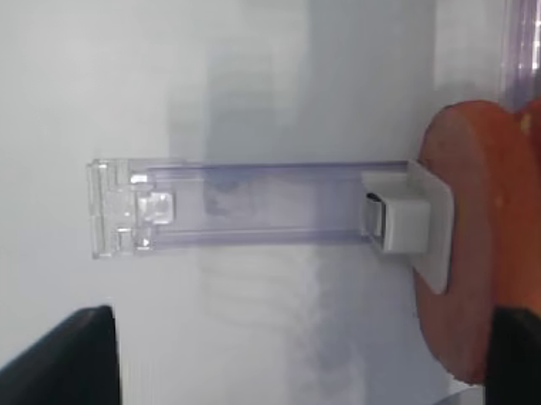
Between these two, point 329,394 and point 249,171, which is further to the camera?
point 329,394

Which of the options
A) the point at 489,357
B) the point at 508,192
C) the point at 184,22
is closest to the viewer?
the point at 489,357

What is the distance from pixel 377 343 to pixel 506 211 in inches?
4.97

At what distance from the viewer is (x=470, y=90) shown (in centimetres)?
27.9

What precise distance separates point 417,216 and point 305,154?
5.8 cm

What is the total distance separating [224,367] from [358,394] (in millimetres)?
61

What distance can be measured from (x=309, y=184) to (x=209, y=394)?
0.10 metres

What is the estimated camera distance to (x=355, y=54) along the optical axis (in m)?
0.27

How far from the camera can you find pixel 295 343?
0.993 ft

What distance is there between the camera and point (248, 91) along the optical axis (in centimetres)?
27.3

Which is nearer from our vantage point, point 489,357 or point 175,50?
point 489,357

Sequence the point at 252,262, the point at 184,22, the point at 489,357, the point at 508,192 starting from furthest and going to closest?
the point at 252,262
the point at 184,22
the point at 508,192
the point at 489,357

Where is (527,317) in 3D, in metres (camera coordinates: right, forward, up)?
(0.041, 0.111, -0.018)

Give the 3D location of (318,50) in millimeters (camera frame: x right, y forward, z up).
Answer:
(19, 271, 60)

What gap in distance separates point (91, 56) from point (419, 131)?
0.434ft

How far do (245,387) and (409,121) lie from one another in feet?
0.44

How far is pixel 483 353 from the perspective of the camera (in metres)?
0.21

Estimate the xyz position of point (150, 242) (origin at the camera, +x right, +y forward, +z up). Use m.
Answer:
(-0.049, 0.287, -0.016)

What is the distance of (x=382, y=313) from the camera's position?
302 mm

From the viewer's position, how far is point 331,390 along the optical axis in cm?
31.0

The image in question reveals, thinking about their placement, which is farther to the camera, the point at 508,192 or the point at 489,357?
the point at 508,192

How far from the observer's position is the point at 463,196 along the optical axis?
0.22 meters

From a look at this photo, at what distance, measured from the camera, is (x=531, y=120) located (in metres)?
0.24
